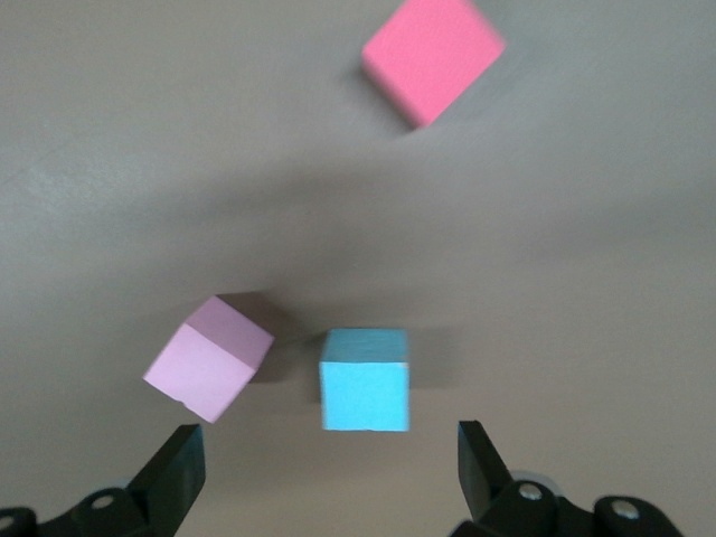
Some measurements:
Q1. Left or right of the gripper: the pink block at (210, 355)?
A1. Left, as far as I can tell.

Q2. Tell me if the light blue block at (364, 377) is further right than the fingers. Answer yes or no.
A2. Yes.

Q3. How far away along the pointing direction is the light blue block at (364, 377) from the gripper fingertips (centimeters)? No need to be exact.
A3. Still 14 centimeters.

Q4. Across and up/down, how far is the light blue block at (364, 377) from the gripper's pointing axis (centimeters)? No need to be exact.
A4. Shift 1 centimeter right and 3 centimeters down.

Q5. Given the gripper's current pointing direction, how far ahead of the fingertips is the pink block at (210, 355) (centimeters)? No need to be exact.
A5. Still 15 centimeters.

